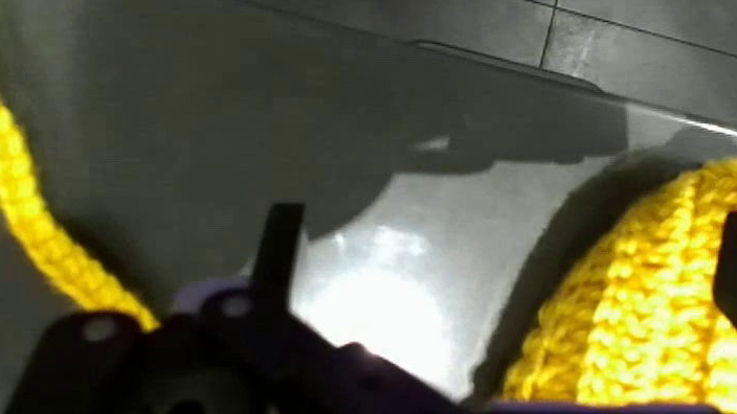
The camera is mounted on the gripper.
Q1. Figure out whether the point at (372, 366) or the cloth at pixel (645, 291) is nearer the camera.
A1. The point at (372, 366).

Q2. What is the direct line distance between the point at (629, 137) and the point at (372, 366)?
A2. 5.9 inches.

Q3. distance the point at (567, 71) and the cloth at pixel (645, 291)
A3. 40.9 inches.

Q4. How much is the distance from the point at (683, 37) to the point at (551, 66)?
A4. 8.7 inches.

